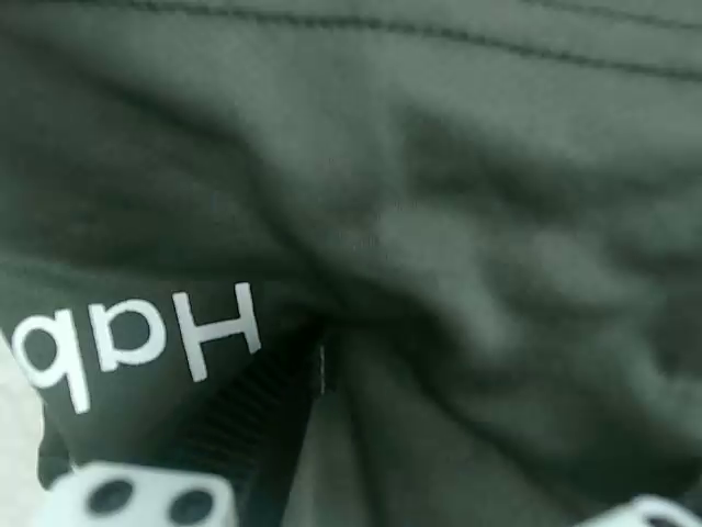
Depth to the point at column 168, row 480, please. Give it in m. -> 0.074 metres
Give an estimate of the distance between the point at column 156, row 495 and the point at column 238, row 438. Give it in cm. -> 2.1 centimetres
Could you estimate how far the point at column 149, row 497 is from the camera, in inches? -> 2.8 inches
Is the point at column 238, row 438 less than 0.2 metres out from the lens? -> Yes
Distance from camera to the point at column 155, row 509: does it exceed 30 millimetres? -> Yes
